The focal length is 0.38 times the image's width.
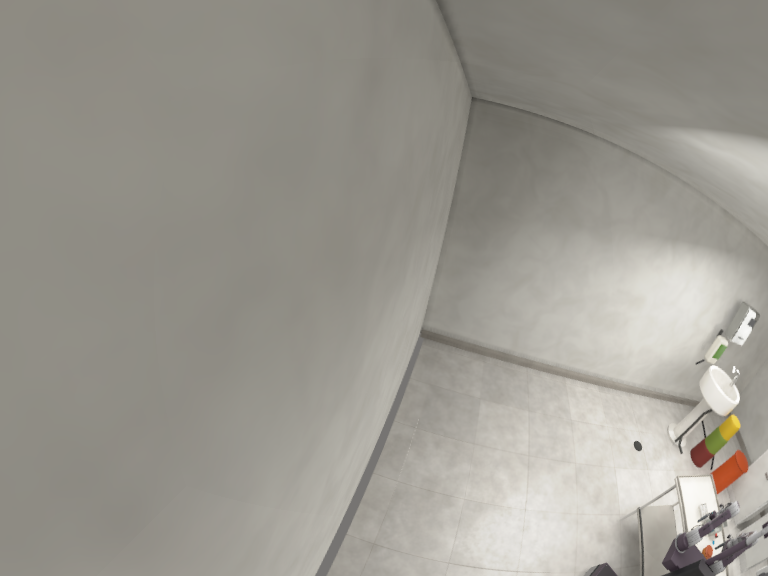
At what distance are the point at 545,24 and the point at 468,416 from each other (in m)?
3.076

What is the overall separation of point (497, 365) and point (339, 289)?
340.8cm

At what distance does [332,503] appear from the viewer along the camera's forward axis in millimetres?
1089

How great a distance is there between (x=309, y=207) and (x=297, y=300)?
0.121 m

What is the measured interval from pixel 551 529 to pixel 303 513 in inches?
96.69

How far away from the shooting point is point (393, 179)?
0.634 metres

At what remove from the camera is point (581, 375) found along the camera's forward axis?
126.17 inches

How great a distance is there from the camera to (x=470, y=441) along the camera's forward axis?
8.148 feet

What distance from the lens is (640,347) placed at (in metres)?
2.768

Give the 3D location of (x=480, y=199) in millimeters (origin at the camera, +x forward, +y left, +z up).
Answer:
(2729, -965, 885)

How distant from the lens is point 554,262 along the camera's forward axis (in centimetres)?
275.6

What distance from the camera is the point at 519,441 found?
97.78 inches

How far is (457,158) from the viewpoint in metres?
2.235

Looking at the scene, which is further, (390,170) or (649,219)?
(649,219)

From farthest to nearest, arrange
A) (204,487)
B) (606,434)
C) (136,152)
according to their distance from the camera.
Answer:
(606,434) > (204,487) > (136,152)

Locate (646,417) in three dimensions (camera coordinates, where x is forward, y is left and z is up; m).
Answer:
(2.627, -3.668, -1.809)

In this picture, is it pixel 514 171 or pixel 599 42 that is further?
pixel 514 171

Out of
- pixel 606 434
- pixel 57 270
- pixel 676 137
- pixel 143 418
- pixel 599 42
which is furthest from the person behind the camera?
pixel 606 434

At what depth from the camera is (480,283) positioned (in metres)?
3.174

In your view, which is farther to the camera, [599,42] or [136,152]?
[599,42]

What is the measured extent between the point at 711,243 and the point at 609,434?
2.623 metres

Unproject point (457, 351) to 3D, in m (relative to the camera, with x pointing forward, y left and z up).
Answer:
(3.561, -0.928, -0.802)

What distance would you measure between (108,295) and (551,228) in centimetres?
316.9
